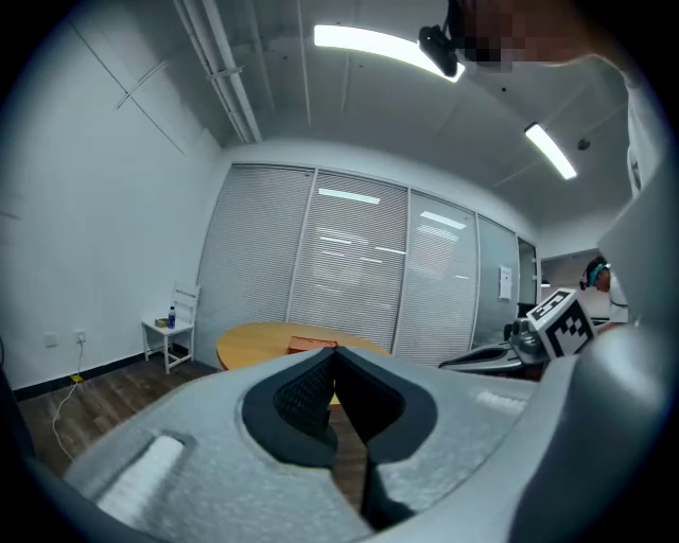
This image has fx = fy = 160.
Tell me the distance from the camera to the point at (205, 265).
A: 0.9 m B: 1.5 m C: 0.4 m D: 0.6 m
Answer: B: 1.5 m
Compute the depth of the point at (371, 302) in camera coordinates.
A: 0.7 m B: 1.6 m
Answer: B: 1.6 m
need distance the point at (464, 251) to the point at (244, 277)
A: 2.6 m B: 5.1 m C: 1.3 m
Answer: A: 2.6 m
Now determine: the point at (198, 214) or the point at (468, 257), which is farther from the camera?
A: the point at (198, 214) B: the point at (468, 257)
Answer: B: the point at (468, 257)
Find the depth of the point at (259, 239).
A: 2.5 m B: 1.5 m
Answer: B: 1.5 m
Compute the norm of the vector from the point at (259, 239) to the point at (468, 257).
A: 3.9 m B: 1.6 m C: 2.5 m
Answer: C: 2.5 m
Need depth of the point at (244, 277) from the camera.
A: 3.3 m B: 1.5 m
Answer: B: 1.5 m
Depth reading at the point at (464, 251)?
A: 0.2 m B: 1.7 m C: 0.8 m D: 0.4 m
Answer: B: 1.7 m
